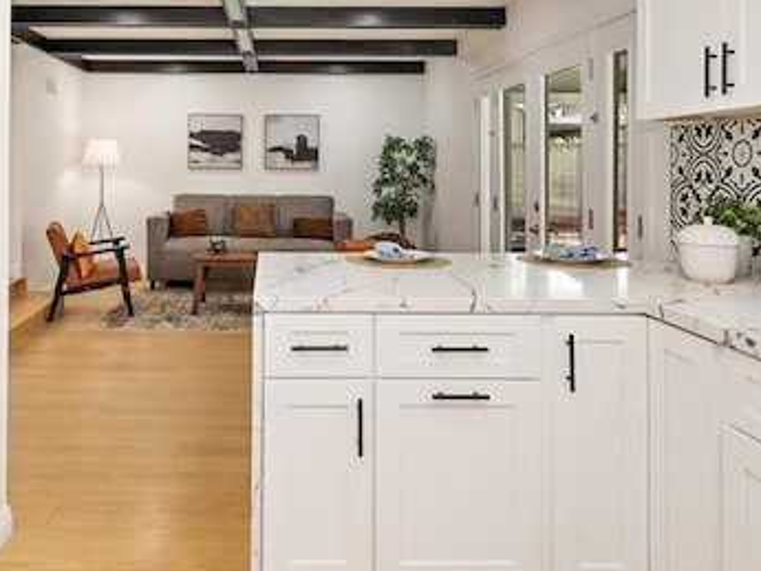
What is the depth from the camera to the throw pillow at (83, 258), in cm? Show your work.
Edges: (76, 232), (89, 278)
Actual size parallel to the image plane ≈ 39.5 cm
Size in the image = √((89 - 76)² + (278 - 232)²) = 48 px
Focal length ≈ 720 px
Distance from the camera = focal length · actual size / size in the image = 720 · 39.5 / 48 = 592.5 cm
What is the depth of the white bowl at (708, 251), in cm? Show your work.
Edges: (674, 245), (742, 245)
Actual size parallel to the image plane ≈ 21.3 cm
Size in the image = 742 - 674 = 68 px
Distance from the camera = focal length · actual size / size in the image = 720 · 21.3 / 68 = 225.5 cm
